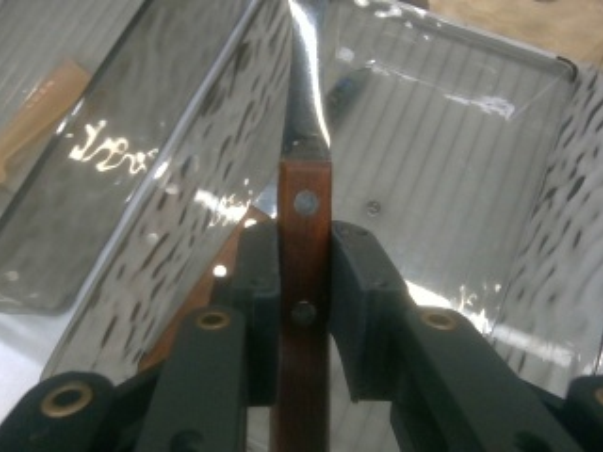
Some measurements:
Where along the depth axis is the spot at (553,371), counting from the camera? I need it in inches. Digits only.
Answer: 5.9
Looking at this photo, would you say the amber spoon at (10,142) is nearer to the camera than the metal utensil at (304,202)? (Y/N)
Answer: N
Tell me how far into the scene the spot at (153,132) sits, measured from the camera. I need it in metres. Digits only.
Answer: 0.205
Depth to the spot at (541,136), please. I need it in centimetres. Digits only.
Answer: 23.3
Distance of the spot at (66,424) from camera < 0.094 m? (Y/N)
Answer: Y
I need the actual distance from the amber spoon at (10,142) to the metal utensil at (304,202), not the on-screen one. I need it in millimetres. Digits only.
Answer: 207
